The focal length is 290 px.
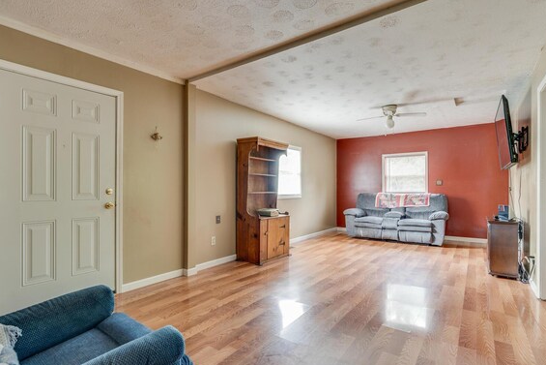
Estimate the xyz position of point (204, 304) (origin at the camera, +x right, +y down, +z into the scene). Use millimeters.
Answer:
(-654, 1166, 2773)

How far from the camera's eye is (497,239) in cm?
359

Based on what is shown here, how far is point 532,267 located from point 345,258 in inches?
88.3

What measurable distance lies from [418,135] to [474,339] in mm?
5234

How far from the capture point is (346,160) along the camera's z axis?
24.6ft

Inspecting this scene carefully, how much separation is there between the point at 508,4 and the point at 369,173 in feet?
16.8

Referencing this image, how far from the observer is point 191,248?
378 centimetres

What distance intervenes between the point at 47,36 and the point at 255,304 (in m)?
3.05

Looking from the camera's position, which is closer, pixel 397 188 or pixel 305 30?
pixel 305 30

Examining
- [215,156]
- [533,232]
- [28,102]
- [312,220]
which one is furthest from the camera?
[312,220]

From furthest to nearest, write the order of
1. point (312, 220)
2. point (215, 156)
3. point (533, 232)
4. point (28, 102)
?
point (312, 220) > point (215, 156) > point (533, 232) > point (28, 102)

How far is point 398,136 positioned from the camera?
265 inches

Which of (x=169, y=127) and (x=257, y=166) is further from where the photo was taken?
(x=257, y=166)

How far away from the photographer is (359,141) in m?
7.28

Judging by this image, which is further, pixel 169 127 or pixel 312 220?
pixel 312 220

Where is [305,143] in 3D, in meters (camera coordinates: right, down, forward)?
(0.72, -0.84, 6.37)

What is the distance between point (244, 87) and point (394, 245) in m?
4.07

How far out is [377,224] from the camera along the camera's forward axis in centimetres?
610

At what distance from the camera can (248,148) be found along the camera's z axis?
439 cm

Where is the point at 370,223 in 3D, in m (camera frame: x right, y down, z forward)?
(2.09, 0.87, 6.19)

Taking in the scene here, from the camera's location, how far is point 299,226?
20.0 ft

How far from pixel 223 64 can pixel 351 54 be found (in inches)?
54.7

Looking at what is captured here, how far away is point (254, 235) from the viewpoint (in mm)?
4330
